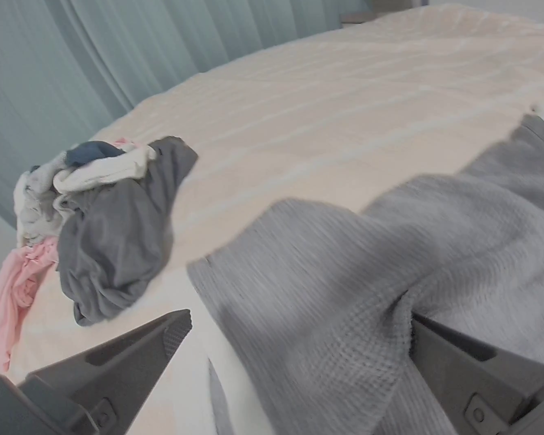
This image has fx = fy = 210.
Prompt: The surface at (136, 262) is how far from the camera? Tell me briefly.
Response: Somewhere near 17.3 cm.

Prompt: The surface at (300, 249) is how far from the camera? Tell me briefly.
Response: Somewhere near 13.2 cm.

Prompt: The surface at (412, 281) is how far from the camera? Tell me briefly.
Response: Somewhere near 9.1 cm.

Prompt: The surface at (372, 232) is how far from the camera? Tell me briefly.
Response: Somewhere near 11.3 cm.

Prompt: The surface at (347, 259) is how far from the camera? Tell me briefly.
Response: Somewhere near 11.5 cm.

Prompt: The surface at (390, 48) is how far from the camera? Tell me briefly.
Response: Somewhere near 36.7 cm.

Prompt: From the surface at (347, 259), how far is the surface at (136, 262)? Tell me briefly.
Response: About 17.7 cm apart.

